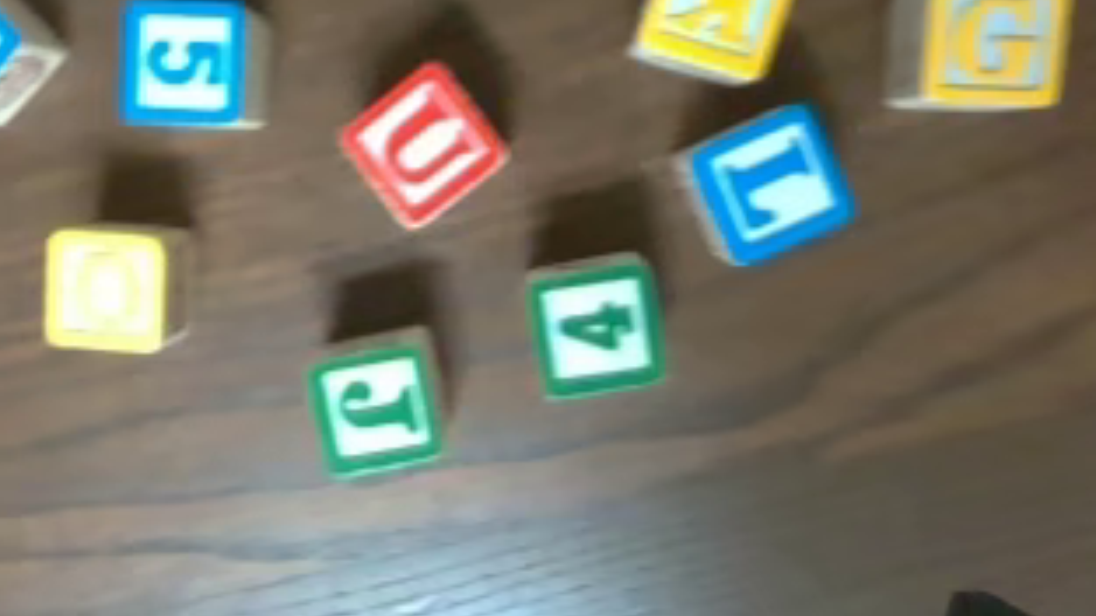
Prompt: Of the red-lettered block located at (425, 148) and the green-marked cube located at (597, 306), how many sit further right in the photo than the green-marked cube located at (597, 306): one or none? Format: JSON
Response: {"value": "none"}

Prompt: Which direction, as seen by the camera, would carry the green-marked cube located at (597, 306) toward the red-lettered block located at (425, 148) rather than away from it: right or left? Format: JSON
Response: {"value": "left"}

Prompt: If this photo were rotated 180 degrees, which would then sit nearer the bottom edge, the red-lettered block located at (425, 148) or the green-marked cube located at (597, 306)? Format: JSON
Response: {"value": "the red-lettered block"}

